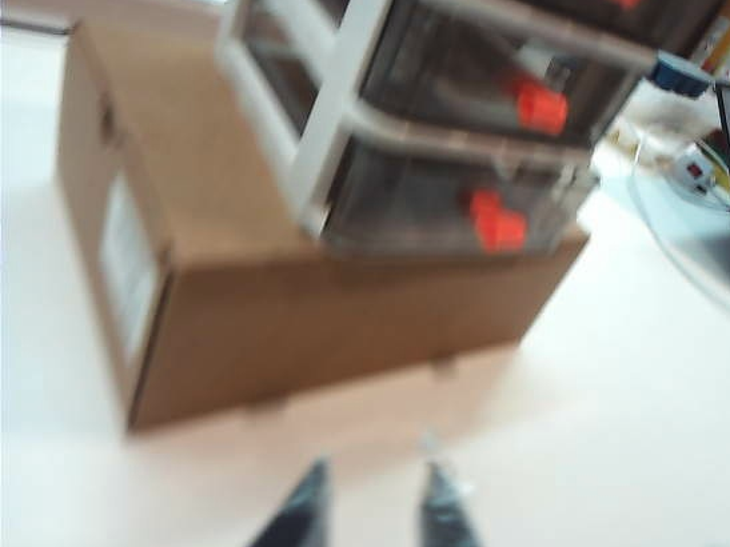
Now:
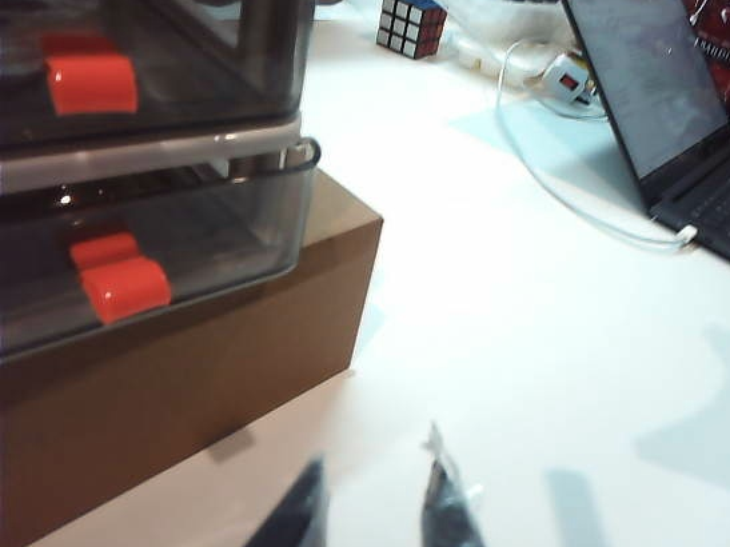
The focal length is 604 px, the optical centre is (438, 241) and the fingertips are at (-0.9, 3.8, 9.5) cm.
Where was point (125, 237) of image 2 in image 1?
[492, 201]
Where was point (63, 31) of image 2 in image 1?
[522, 73]
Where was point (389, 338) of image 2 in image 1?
[547, 332]
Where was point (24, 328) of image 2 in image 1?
[430, 238]
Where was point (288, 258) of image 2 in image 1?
[550, 245]
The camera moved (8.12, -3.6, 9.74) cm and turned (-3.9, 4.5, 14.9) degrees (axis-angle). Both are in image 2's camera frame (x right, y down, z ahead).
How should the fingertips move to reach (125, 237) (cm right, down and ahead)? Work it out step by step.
Same point in image 1: (492, 201)
Lens distortion: small
Corrected for the turn = (492, 201) rotated by (3.9, -4.5, -14.9) degrees = (428, 154)
Disparity in x = 428 - 125 = 303 px
Pixels from centre = 428 - 438 = -10 px
Depth = (focal length * move right - pixels from centre * move ahead) / disparity = (604 * 8.12 - (-10) * 9.74) / 303 = (4904.48 - (-97.4)) / 303 = 5001.88 / 303 = 16.5 cm
Right of the camera = (x - centre x) * depth / focal length = (125 - 438) * 16.5 / 604 = -8.6 cm
Down from the camera = (y - centre y) * depth / focal length = (237 - 241) * 16.5 / 604 = -0.1 cm
From the fingertips = (right, down, depth) - fingertips = (-8.6, -0.1, 16.5) - (-0.9, 3.8, 9.5) = (-7.7, -3.9, 7.0) cm
Is that point where the fingertips would close? no
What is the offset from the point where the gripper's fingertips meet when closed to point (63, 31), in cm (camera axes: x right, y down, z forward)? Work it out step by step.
Same point in image 1: (522, 73)
Lens distortion: small
Corrected for the turn = (522, 73) rotated by (3.9, -4.5, -14.9) degrees = (424, 19)
Disparity in x = 424 - 63 = 361 px
Pixels from centre = 424 - 438 = -14 px
Depth = (focal length * move right - pixels from centre * move ahead) / disparity = (604 * 8.12 - (-14) * 9.74) / 361 = (4904.48 - (-136.36)) / 361 = 5040.84 / 361 = 14.0 cm
Right of the camera = (x - centre x) * depth / focal length = (63 - 438) * 14.0 / 604 = -8.7 cm
Down from the camera = (y - centre y) * depth / focal length = (31 - 241) * 14.0 / 604 = -4.9 cm
From the fingertips = (right, down, depth) - fingertips = (-8.7, -4.9, 14.0) - (-0.9, 3.8, 9.5) = (-7.8, -8.7, 4.5) cm
Is that point where the fingertips would close? no
